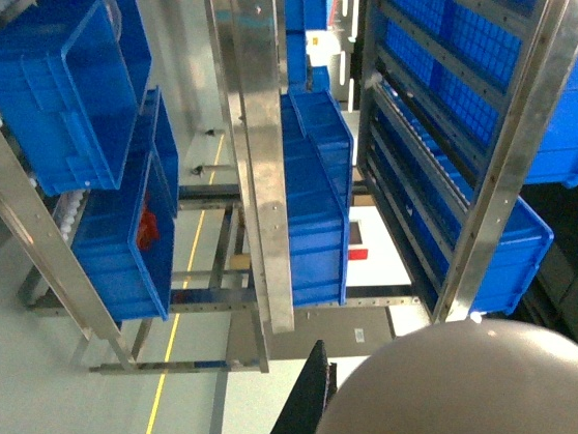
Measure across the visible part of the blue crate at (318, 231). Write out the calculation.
Actual size: about 50.4 cm
Endpoints: (313, 142), (323, 303)
Size in pixels = sqrt((323 - 313)^2 + (303 - 142)^2) = 161 px
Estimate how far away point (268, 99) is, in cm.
75.8
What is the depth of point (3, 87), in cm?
78.5
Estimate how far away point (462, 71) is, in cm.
102.0
